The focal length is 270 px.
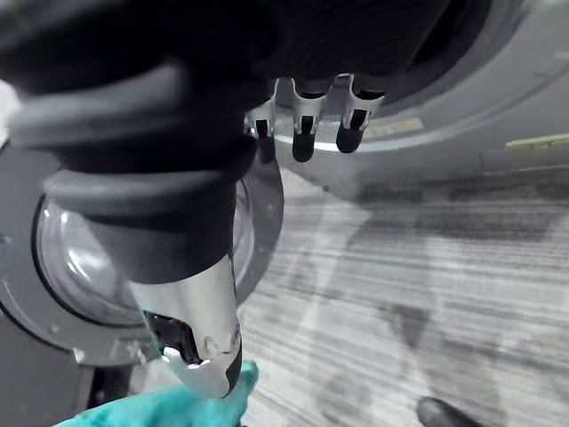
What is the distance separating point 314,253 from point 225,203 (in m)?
0.747

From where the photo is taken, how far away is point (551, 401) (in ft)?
1.404

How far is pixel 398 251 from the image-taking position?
64.2 centimetres

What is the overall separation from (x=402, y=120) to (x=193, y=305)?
0.408 m

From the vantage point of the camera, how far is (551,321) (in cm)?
45.1

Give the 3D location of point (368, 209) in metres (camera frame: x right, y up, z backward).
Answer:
(0.242, 0.038, -0.715)

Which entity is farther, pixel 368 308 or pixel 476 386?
pixel 368 308

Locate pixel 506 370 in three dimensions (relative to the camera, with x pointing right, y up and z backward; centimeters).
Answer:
(41.3, -26.6, -47.8)

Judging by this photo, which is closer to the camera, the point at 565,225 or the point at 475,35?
the point at 475,35

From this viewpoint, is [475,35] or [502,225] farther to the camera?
[502,225]

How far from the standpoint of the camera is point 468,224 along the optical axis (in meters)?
0.563

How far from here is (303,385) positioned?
73.3 centimetres

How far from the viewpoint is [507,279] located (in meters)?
0.504

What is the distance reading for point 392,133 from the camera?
42.5 centimetres

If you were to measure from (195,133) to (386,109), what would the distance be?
387 mm

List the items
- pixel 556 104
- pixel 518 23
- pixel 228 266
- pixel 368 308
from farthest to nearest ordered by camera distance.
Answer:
pixel 368 308
pixel 556 104
pixel 518 23
pixel 228 266

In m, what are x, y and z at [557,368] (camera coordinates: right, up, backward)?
(0.467, -0.243, -0.432)

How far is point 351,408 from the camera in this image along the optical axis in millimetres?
639

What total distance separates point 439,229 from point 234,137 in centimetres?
65.4

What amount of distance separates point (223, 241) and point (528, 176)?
666 millimetres

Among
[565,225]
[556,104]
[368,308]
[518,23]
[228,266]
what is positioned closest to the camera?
[228,266]

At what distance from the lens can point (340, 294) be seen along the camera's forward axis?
2.358ft

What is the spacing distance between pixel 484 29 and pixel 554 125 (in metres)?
0.219
